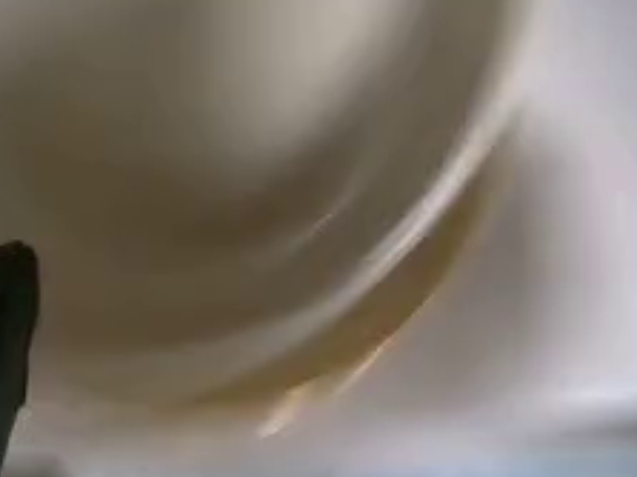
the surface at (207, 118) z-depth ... 0.24 m
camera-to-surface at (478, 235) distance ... 0.22 m
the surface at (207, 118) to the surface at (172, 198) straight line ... 0.02 m
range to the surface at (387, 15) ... 0.23 m
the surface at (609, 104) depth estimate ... 0.22 m
